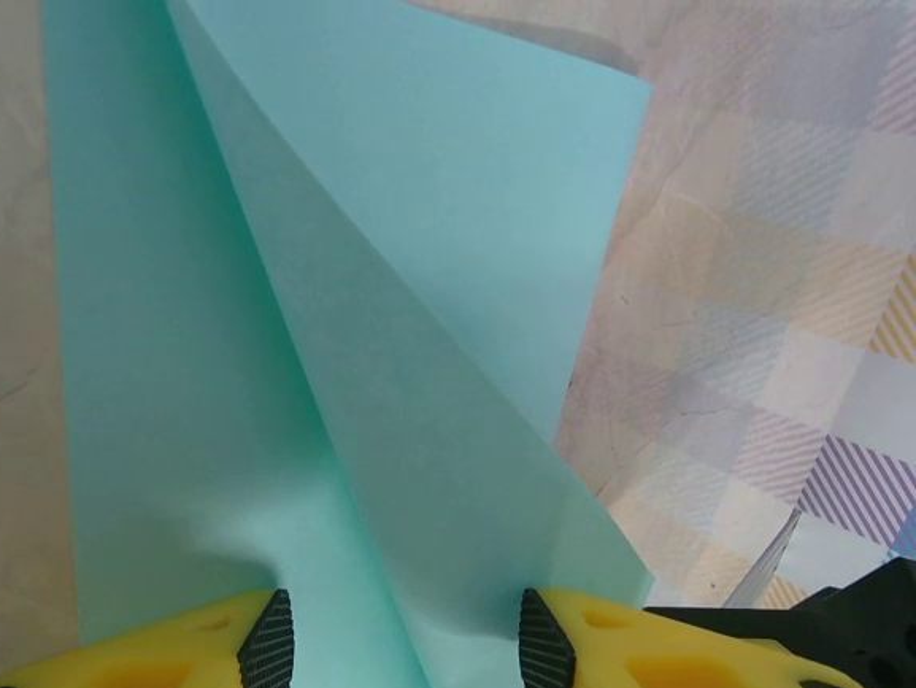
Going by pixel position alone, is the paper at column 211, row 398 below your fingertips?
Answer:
No.
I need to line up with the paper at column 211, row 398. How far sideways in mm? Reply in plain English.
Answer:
It comes to 22 millimetres left.
